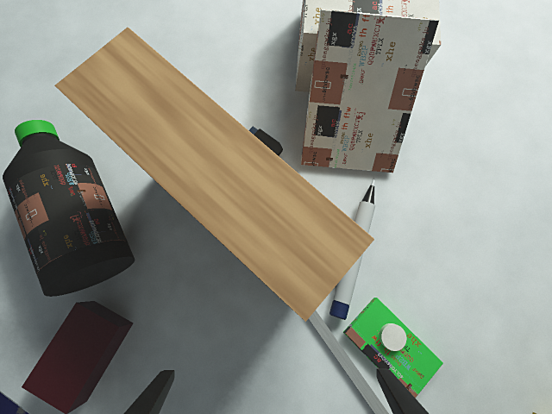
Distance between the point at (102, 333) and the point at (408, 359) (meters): 0.253
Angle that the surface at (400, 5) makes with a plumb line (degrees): 90
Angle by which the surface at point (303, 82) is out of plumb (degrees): 0
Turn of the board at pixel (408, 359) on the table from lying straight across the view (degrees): 45
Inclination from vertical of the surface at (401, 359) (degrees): 90
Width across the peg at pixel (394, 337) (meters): 0.021
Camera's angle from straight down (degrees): 14
